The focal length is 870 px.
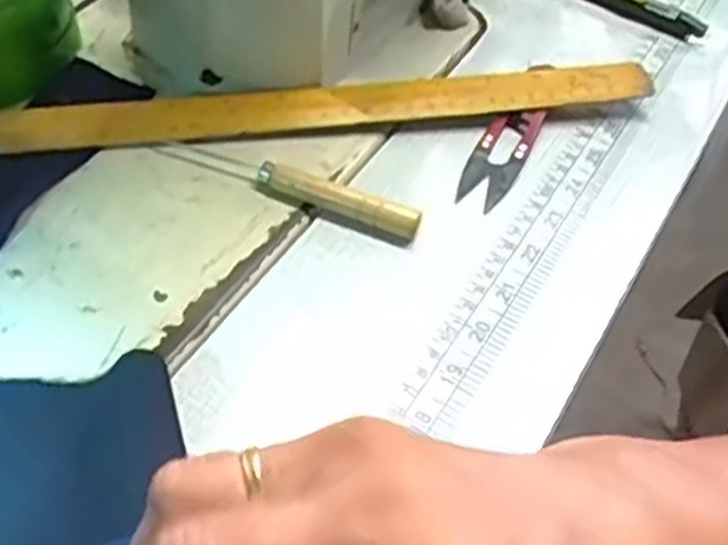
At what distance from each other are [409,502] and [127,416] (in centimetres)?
15.0

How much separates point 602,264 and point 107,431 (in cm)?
23.4

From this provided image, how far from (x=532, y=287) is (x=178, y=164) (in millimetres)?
160

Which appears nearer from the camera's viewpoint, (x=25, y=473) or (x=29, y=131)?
(x=25, y=473)

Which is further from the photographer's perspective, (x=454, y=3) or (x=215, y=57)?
(x=454, y=3)

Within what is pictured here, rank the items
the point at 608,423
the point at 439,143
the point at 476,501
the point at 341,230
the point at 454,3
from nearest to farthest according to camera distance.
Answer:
1. the point at 476,501
2. the point at 341,230
3. the point at 439,143
4. the point at 454,3
5. the point at 608,423

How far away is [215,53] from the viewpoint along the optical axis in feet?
1.31

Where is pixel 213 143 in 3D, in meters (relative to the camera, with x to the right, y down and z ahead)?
(-0.067, -0.057, 0.386)

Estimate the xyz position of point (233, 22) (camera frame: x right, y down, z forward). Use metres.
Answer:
(-0.058, -0.110, 0.390)

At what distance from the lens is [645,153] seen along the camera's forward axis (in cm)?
44.0

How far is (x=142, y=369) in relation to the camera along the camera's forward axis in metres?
0.29

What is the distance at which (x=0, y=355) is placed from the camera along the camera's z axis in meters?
0.30

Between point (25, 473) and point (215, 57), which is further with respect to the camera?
point (215, 57)

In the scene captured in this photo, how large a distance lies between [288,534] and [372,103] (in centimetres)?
28.3

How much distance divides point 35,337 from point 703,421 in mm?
805

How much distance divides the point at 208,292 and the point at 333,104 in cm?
12.0

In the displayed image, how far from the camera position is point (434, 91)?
419mm

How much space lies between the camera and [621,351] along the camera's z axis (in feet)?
4.34

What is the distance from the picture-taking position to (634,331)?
1344mm

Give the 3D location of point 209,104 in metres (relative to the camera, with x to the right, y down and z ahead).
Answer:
(-0.070, -0.076, 0.398)

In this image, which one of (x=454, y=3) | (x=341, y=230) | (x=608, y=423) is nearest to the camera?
(x=341, y=230)

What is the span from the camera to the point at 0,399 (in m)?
0.29

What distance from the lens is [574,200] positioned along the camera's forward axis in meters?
0.40
